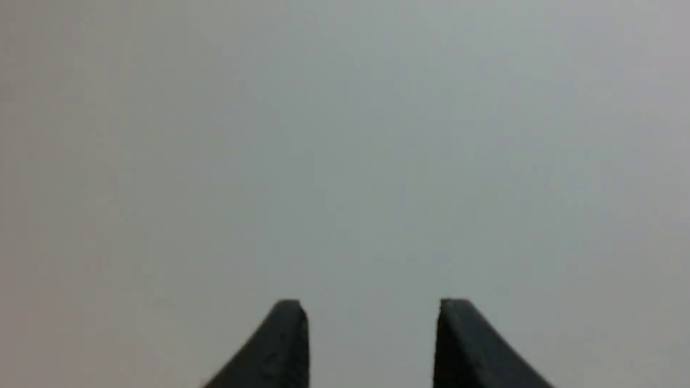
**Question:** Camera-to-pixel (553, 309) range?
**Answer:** It's roughly 35.1 cm from the lens.

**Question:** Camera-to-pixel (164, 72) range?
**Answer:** It's roughly 36.0 cm from the lens.

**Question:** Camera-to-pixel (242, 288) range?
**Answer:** It's roughly 35.1 cm from the lens.

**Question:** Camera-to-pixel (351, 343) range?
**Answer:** It's roughly 34.9 cm from the lens.

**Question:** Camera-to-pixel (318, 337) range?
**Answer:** It's roughly 34.9 cm from the lens.

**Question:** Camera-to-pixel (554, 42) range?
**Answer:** It's roughly 36.3 cm from the lens.

